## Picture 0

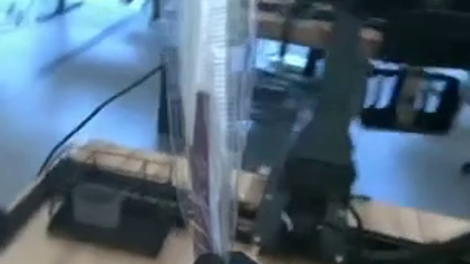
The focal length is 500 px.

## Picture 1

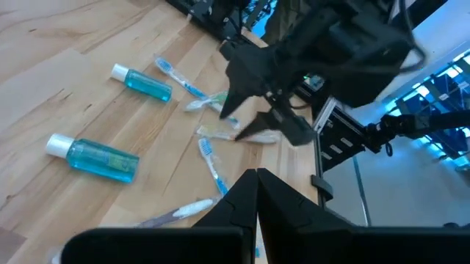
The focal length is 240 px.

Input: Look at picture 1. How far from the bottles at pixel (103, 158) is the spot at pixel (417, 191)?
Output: 3.82 m
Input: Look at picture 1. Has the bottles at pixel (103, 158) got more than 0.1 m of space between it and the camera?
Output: yes
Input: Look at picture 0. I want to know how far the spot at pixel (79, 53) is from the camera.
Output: 3.78 m
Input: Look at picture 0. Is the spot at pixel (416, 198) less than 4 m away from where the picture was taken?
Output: yes
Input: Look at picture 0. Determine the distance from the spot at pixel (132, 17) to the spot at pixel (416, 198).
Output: 3.22 m
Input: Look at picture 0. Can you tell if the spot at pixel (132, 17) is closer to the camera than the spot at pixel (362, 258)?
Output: no
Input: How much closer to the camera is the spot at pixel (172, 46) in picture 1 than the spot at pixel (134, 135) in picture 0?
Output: 2.24 m
